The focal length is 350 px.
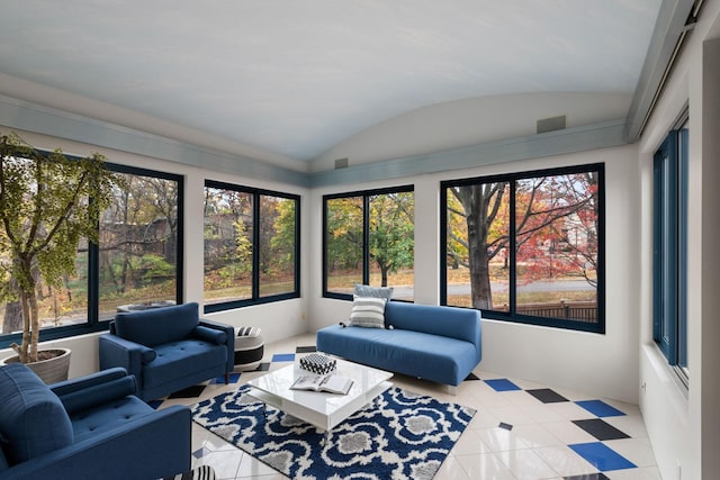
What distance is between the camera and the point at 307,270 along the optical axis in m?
5.57

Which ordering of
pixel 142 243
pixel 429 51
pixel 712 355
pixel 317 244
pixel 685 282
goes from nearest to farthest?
pixel 712 355 → pixel 685 282 → pixel 429 51 → pixel 142 243 → pixel 317 244

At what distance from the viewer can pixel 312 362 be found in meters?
2.97

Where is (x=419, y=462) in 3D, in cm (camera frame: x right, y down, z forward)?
(38, 143, 223)

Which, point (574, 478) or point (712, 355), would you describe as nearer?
point (712, 355)

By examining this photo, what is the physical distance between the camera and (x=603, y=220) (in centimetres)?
330

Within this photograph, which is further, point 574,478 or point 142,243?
point 142,243

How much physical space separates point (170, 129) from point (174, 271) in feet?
5.30

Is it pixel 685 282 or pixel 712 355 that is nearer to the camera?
pixel 712 355

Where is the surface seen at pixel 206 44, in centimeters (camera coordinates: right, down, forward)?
(-119, -151, 269)

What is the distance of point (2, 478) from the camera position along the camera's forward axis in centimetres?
123

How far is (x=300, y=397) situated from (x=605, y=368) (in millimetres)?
2775

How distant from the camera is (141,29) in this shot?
8.06 ft

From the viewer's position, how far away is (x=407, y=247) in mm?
4652

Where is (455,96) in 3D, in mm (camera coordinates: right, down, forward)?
(1080, -1636, 3943)

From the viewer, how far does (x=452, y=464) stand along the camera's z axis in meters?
2.21

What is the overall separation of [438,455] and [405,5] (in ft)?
9.90

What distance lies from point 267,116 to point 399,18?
2.05m

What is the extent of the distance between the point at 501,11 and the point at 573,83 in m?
1.37

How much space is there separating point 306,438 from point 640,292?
120 inches

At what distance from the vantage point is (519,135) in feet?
12.2

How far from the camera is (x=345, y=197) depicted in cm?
529

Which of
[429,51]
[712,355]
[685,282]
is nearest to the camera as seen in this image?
[712,355]
